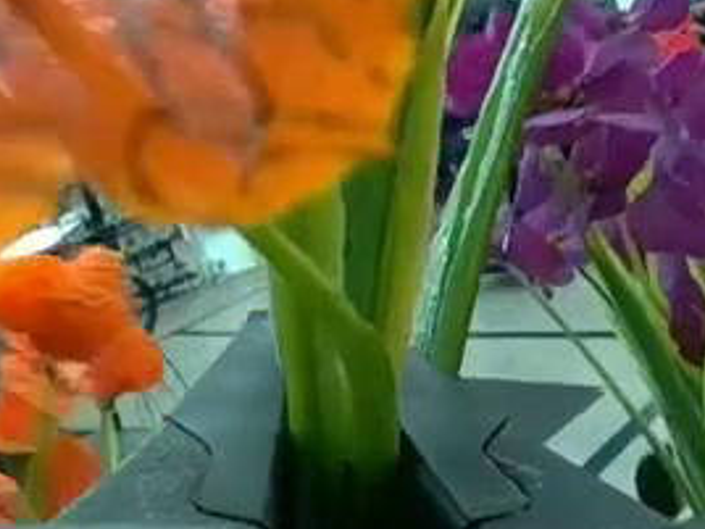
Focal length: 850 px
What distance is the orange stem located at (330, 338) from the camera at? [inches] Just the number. 3.1
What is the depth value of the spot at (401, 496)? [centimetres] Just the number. 7.4
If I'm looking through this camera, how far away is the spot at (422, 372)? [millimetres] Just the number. 89
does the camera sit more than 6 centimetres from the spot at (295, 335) Yes.
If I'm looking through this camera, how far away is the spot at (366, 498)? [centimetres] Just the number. 7.8
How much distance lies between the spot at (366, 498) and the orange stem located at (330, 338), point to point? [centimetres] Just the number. 1.5
